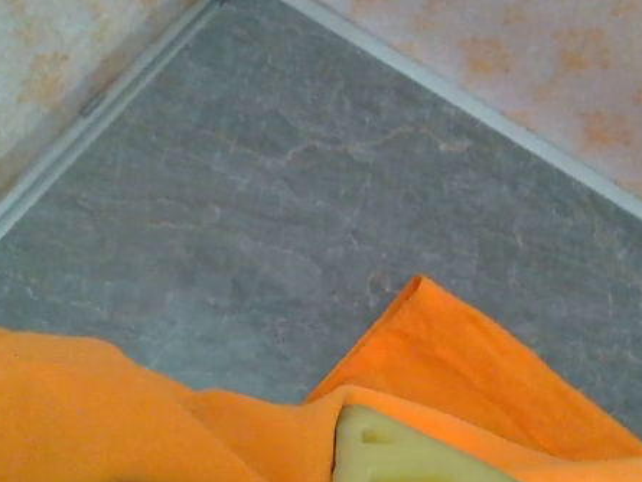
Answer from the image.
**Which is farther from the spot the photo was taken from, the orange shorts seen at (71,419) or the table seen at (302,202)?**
The table is more distant.

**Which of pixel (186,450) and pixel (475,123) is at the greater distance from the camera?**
Looks like pixel (475,123).

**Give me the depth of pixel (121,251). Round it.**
About 0.46 m.

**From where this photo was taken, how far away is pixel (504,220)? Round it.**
About 0.54 m from the camera.

